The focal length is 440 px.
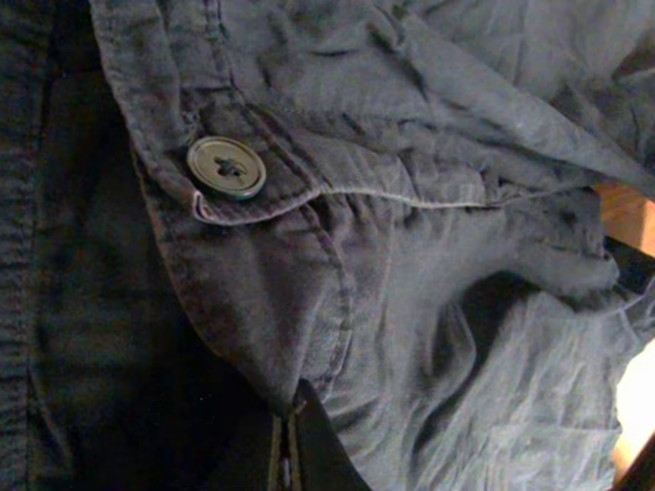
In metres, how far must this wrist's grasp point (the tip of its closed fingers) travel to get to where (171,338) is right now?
0.036

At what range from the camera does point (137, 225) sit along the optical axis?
0.359 feet

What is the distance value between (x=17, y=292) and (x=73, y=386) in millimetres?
26

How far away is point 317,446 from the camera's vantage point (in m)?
0.066

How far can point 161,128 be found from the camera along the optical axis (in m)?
0.107

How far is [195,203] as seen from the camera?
10.3cm

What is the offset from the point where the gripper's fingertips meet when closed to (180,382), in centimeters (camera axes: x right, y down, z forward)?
(-2.8, 0.1, 1.6)

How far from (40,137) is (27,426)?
68mm

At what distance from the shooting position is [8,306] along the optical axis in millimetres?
95

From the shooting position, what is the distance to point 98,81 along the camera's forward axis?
0.109 m

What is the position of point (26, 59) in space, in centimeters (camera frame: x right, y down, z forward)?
(-7.2, -4.5, 9.9)

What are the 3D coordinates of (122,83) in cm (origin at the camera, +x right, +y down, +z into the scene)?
(-4.9, -3.9, 10.2)

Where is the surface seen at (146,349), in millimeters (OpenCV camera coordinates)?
(-46, 27, 109)

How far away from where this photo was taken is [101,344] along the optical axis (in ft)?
0.343

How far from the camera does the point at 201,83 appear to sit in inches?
4.83

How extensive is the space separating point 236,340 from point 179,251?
0.082 ft

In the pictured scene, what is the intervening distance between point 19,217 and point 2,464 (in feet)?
0.181

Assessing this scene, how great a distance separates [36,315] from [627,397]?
0.558m

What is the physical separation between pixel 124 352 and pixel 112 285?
0.056ft

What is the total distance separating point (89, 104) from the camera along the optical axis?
0.108 m
